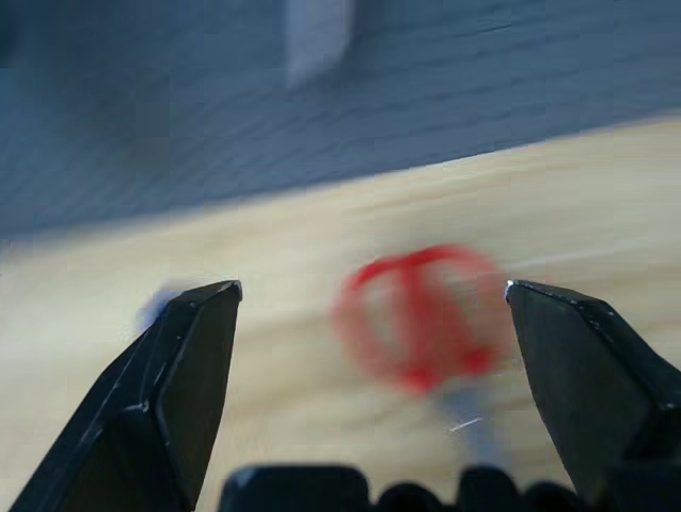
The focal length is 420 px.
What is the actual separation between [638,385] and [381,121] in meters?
0.229

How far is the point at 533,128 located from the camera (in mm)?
283

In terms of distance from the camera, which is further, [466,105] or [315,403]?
[466,105]

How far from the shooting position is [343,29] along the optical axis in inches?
8.43

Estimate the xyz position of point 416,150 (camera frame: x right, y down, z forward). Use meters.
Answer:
(0.052, -0.072, 0.289)

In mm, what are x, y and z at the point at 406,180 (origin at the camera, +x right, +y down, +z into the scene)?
(45, -52, 292)

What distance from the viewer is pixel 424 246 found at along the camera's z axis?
0.260 m

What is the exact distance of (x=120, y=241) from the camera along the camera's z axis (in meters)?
0.298

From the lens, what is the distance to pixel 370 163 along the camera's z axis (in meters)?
0.295

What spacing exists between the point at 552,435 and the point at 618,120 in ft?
0.918

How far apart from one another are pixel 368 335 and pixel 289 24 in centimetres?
16.7

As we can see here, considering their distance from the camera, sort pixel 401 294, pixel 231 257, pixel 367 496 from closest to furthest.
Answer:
pixel 367 496 → pixel 401 294 → pixel 231 257

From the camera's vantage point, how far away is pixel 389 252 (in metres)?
0.260

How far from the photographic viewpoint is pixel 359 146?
28.2 cm

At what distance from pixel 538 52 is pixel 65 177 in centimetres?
30.6

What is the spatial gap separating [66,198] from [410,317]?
251 millimetres

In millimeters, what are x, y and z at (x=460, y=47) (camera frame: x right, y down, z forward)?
(66, -114, 230)

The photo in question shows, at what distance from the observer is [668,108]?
0.927 ft

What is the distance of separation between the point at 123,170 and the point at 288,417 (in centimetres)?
19.4

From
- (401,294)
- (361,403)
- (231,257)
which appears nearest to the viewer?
(361,403)

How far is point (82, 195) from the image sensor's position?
293 millimetres

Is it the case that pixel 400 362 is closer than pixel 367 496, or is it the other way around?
pixel 367 496

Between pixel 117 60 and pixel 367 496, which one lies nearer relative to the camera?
pixel 367 496
